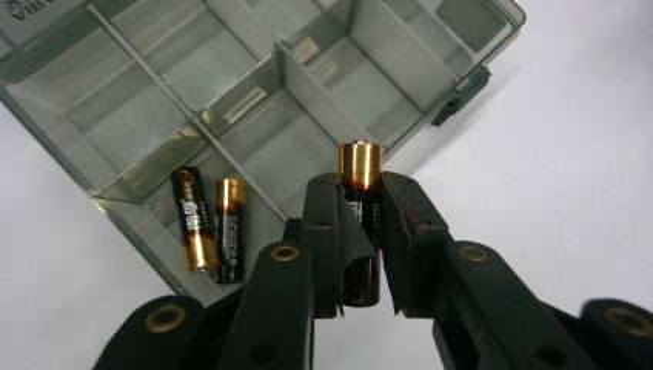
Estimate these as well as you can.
viewer distance to the box seen at (x=254, y=99) (mm) = 164
viewer distance to the spot at pixel (x=579, y=40) (mm) = 205
viewer distance to the spot at pixel (x=362, y=16) (mm) = 163
viewer distance to the spot at pixel (x=354, y=167) (mm) = 89
viewer distance to the spot at pixel (x=622, y=319) (mm) = 52
viewer distance to the spot at pixel (x=33, y=17) (mm) = 153
the spot at pixel (x=311, y=151) observed depth (mm) = 177
viewer distance to the spot at pixel (x=222, y=171) (mm) = 170
